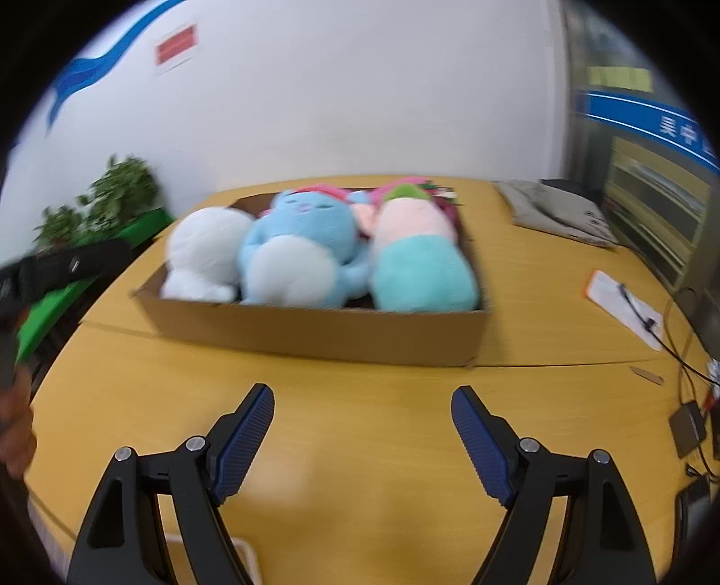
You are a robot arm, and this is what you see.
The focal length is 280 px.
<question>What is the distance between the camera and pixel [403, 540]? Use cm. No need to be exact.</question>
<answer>16 cm</answer>
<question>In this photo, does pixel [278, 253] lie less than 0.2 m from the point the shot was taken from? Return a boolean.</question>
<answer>false</answer>
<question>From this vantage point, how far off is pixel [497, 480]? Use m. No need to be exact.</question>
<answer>0.07 m</answer>
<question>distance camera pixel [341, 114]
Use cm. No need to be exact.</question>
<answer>75 cm</answer>
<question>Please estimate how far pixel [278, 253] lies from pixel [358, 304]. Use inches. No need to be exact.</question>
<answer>5 in</answer>
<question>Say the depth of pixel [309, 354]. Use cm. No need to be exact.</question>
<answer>30 cm</answer>
